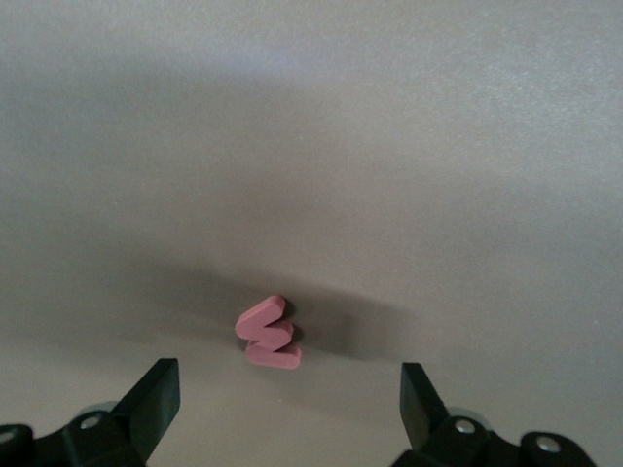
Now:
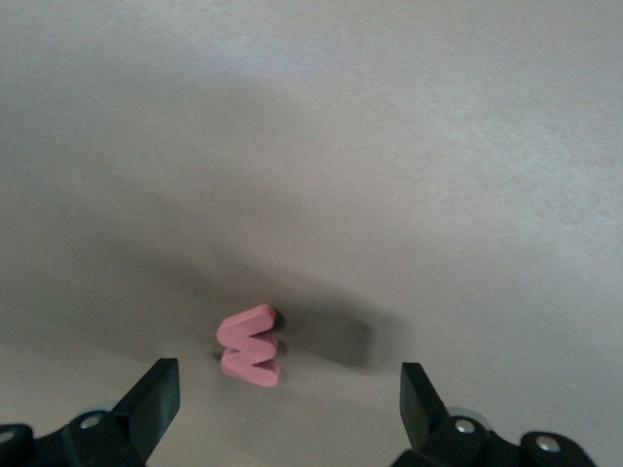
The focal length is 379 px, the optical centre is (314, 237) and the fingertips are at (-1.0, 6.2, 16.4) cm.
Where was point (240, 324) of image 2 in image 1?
[255, 316]
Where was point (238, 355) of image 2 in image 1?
[258, 344]
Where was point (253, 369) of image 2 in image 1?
[274, 355]
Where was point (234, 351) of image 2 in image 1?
[254, 341]
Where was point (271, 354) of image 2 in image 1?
[287, 340]
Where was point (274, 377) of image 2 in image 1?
[296, 360]
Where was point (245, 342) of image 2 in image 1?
[262, 333]
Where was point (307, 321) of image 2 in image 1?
[318, 308]
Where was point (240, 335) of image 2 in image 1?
[256, 326]
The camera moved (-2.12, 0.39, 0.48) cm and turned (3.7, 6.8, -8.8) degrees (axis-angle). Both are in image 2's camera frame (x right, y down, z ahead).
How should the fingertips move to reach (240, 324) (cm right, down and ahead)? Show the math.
Same point in image 1: (255, 316)
Lens distortion: small
With the camera's turn undone = (255, 316) rotated by (-3.7, -6.8, 8.8) degrees = (193, 330)
Disparity in x = 193 - 240 = -47 px
Pixels from centre = 193 - 314 = -121 px
Depth = (focal length * move right - pixels from centre * move ahead) / disparity = (379 * (-2.12) - (-121) * 0.48) / (-47) = (-803.48 - (-58.08)) / (-47) = -745.4 / (-47) = 15.9 cm
Right of the camera = (x - centre x) * depth / focal length = (240 - 314) * 15.9 / 379 = -3.1 cm
Down from the camera = (y - centre y) * depth / focal length = (324 - 237) * 15.9 / 379 = 3.6 cm
Offset = (right, down, depth) - fingertips = (-3.1, 3.6, 15.9) - (-1.0, 6.2, 16.4) = (-2.1, -2.6, -0.5) cm
Between the fingers? no
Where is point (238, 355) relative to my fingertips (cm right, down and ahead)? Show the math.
Same point in image 1: (258, 344)
Lens distortion: small
With the camera's turn undone = (258, 344) rotated by (-3.7, -6.8, 8.8) degrees = (191, 360)
Disparity in x = 191 - 238 = -47 px
Pixels from centre = 191 - 314 = -123 px
Depth = (focal length * move right - pixels from centre * move ahead) / disparity = (379 * (-2.12) - (-123) * 0.48) / (-47) = (-803.48 - (-59.04)) / (-47) = -744.44 / (-47) = 15.8 cm
Right of the camera = (x - centre x) * depth / focal length = (238 - 314) * 15.8 / 379 = -3.2 cm
Down from the camera = (y - centre y) * depth / focal length = (355 - 237) * 15.8 / 379 = 4.9 cm
Offset = (right, down, depth) - fingertips = (-3.2, 4.9, 15.8) - (-1.0, 6.2, 16.4) = (-2.2, -1.3, -0.6) cm
Between the fingers? maybe
